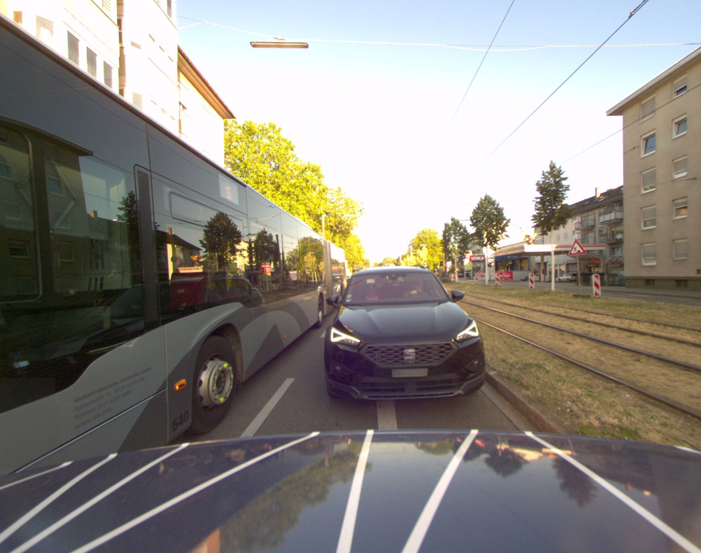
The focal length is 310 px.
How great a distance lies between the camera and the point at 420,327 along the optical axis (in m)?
3.47

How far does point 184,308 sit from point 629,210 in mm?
31251

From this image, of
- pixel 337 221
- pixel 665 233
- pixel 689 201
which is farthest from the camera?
pixel 337 221

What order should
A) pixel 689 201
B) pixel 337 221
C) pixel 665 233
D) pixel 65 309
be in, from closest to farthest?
pixel 65 309 < pixel 689 201 < pixel 665 233 < pixel 337 221

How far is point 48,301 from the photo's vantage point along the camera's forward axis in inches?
71.1

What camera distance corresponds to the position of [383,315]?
411cm

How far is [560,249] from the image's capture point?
1627 inches

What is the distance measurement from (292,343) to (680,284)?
87.5 ft

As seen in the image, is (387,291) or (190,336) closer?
(190,336)

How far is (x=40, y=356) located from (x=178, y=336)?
2.91 ft

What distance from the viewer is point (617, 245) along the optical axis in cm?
4191

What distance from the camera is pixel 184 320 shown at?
3051 millimetres

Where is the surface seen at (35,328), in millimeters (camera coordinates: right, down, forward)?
(-1578, 264, 1673)

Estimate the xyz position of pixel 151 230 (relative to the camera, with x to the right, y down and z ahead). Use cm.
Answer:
(-149, -35, 245)

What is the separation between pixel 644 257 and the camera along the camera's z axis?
2162cm

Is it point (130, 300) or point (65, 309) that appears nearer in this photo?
point (65, 309)

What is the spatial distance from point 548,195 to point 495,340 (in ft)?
44.5

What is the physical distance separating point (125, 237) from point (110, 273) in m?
0.30

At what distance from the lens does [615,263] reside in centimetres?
3910

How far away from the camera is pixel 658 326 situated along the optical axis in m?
7.93

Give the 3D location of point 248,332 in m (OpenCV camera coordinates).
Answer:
(-1.29, 0.72, 4.10)

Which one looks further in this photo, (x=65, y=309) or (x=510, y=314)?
(x=510, y=314)

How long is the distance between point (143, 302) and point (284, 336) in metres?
3.44
